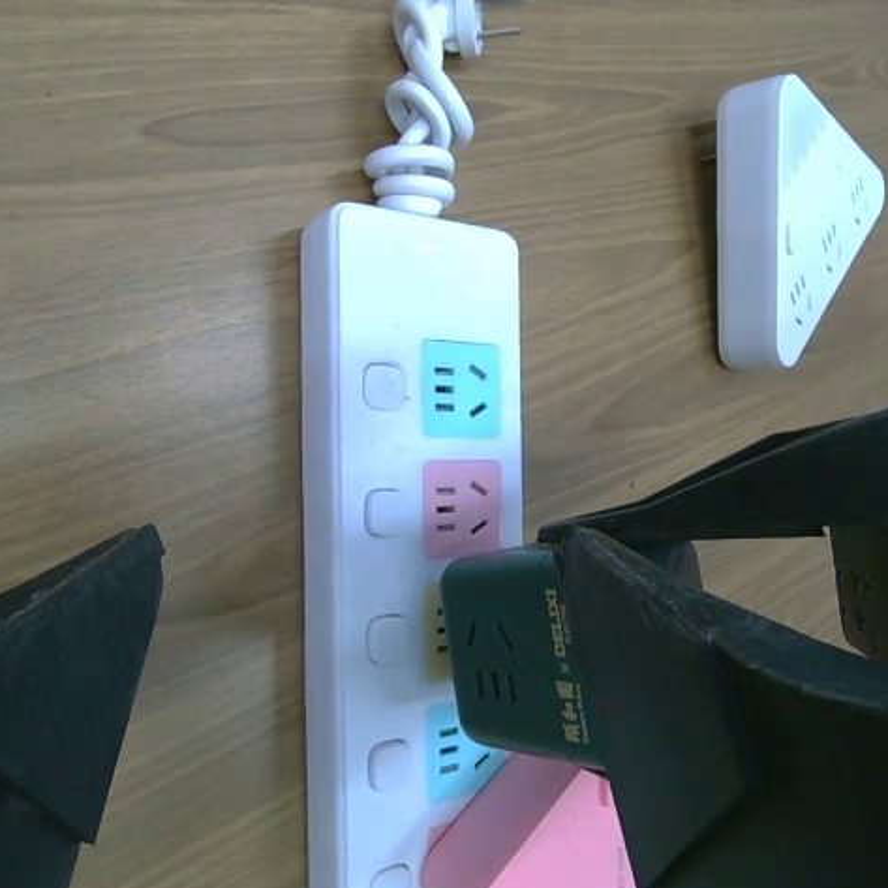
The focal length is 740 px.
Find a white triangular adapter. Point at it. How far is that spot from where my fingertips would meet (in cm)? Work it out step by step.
Where the fingertips would meet: at (361, 541), depth ~ 14.9 cm
White triangular adapter: at (795, 216), depth ~ 34.6 cm
Forward = object depth - fingertip depth = 34.6 - 14.9 = 19.7 cm
Right of the fingertips ~ 19.9 cm
Down from the fingertips ~ -13.2 cm
Total distance = sqrt(forward**2 + right**2 + down**2) = sqrt(19.7**2 + 19.9**2 + (-13.2)**2) = 31.0 cm
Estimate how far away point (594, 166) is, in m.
0.34
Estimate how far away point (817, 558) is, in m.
0.42
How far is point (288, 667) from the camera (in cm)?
25.6
